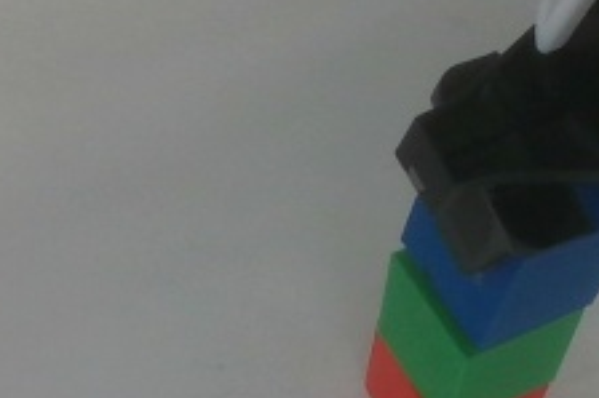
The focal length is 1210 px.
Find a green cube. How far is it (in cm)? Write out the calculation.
Location: (466, 377)
Endpoints: (380, 325), (548, 382)
Size in the image = √((548 - 380)² + (382 - 325)²) = 177 px
Physical size ≈ 6.4 cm
Depth = focal length · physical size / size in the image = 1210 · 6.4 / 177 = 43.8 cm
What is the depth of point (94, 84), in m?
0.608
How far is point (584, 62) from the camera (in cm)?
31.1
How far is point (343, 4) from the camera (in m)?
0.652
